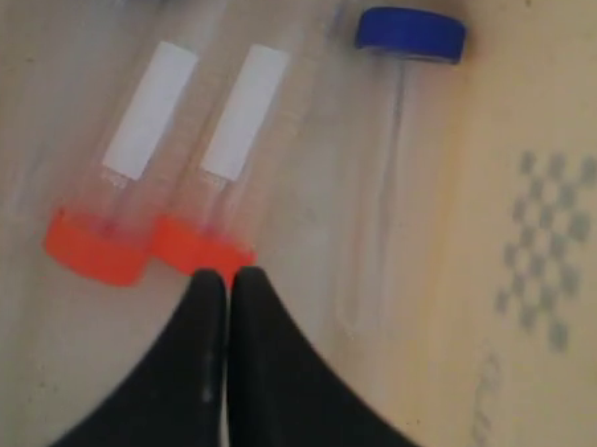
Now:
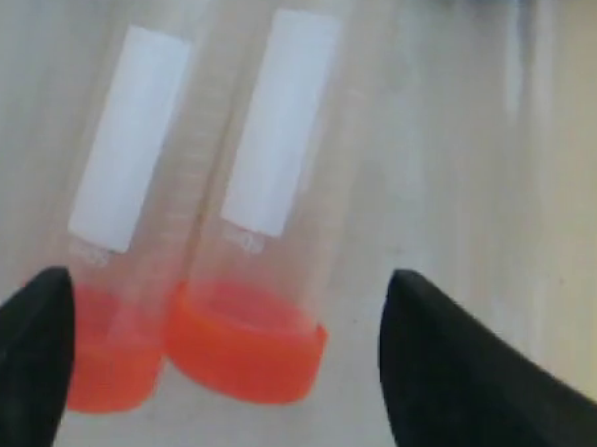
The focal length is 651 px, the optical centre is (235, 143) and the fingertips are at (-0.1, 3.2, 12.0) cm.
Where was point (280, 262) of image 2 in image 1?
[233, 198]
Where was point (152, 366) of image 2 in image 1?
[143, 259]
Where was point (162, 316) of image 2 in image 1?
[153, 226]
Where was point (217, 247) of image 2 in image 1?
[195, 185]
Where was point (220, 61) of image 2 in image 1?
[212, 71]
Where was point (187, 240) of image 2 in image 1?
[177, 179]
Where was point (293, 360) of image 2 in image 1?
[233, 263]
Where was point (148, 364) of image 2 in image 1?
[141, 256]
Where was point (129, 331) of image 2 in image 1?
[130, 233]
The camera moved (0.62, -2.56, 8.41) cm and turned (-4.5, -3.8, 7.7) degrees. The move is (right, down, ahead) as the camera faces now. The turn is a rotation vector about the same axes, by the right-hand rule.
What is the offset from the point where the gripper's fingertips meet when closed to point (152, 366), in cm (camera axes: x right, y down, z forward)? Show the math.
In image 1: (143, 259)
Lens distortion: small
Without the rotation = (143, 259) rotated by (4.5, 3.8, -7.7) degrees = (200, 215)
Parallax in y = 215 - 366 = -151 px
Pixels from centre = 215 - 143 = 72 px
Depth = (focal length · move down - pixels from centre · move ahead) / parallax = (651 · (-2.56) - 72 · 8.41) / (-151) = (-1666.56 - 605.52) / (-151) = -2272.08 / (-151) = 15.0 cm
Right of the camera = (x - centre x) · depth / focal length = (152 - 235) · 15.0 / 651 = -1.9 cm
Down from the camera = (y - centre y) · depth / focal length = (366 - 143) · 15.0 / 651 = 5.1 cm
From the fingertips = (right, down, depth) - fingertips = (-1.9, 5.1, 15.0) - (-0.1, 3.2, 12.0) = (-1.8, 1.9, 3.0) cm
Between the fingers? no
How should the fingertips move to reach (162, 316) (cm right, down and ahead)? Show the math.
In image 1: (153, 226)
Lens distortion: small
Without the rotation = (153, 226) rotated by (4.5, 3.8, -7.7) degrees = (205, 181)
Parallax in y = 181 - 316 = -135 px
Pixels from centre = 181 - 143 = 38 px
Depth = (focal length · move down - pixels from centre · move ahead) / parallax = (651 · (-2.56) - 38 · 8.41) / (-135) = (-1666.56 - 319.58) / (-135) = -1986.14 / (-135) = 14.7 cm
Right of the camera = (x - centre x) · depth / focal length = (162 - 235) · 14.7 / 651 = -1.6 cm
Down from the camera = (y - centre y) · depth / focal length = (316 - 143) · 14.7 / 651 = 3.9 cm
From the fingertips = (right, down, depth) - fingertips = (-1.6, 3.9, 14.7) - (-0.1, 3.2, 12.0) = (-1.5, 0.7, 2.7) cm
Between the fingers? no
